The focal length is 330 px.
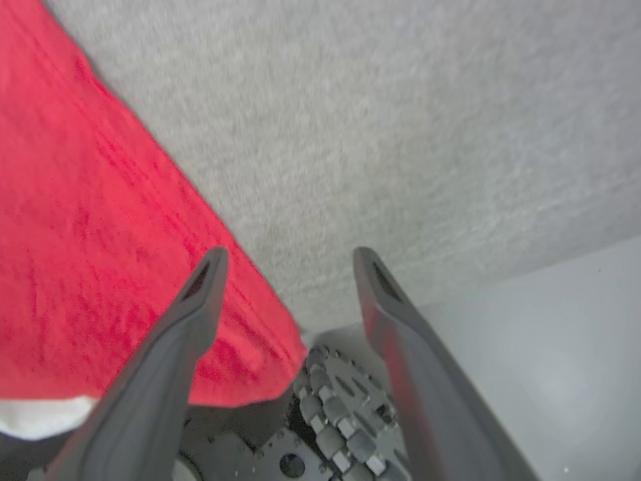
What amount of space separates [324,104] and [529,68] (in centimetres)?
8.9

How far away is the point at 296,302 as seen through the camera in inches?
7.17

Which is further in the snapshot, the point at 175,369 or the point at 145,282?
the point at 145,282

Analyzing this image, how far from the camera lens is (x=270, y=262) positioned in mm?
176

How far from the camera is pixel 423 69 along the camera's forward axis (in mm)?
144

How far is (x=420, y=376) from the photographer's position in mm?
70

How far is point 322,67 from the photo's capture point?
14.1 centimetres

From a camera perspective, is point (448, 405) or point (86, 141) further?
point (86, 141)

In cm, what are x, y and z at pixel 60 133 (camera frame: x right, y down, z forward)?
(-12.3, -5.1, 13.9)

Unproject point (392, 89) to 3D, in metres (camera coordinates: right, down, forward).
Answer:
(0.031, -0.066, 0.146)

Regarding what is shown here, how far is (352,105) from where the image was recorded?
149 millimetres

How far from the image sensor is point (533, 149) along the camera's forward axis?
14.8cm

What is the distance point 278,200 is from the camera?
16.3cm

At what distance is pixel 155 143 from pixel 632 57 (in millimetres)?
207

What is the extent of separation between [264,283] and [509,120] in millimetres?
141

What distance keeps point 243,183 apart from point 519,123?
0.13 m

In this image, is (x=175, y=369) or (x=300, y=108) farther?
(x=300, y=108)

